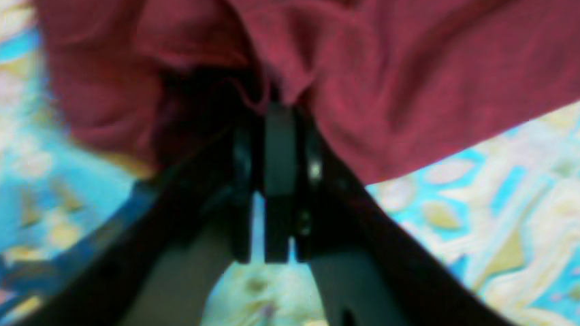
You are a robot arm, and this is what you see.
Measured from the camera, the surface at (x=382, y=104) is 0.127 metres away.
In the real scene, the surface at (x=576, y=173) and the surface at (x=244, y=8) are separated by 0.135 metres, point to point.
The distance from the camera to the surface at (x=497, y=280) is 0.151 metres.
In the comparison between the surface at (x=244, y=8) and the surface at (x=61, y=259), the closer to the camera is the surface at (x=244, y=8).
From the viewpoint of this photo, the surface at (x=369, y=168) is 0.132 metres away.
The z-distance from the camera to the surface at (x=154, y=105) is 0.122 metres.
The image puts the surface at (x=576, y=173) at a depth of 0.141 metres.
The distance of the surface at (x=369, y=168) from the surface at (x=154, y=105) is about 0.077 metres.
